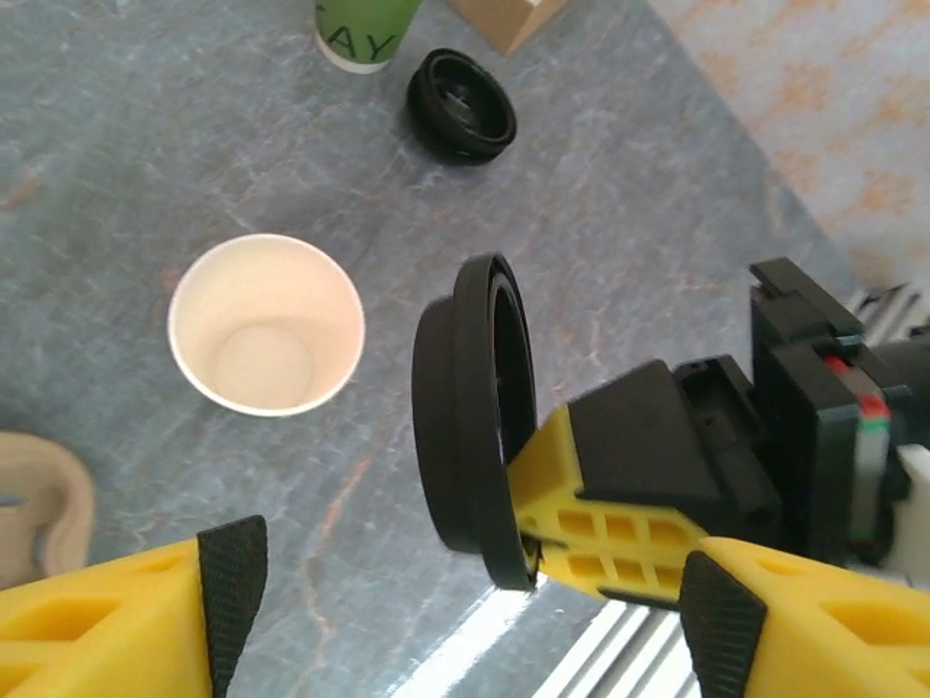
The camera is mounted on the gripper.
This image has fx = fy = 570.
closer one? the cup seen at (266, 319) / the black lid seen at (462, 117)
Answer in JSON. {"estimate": "cup"}
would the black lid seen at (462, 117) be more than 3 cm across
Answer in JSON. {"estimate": true}
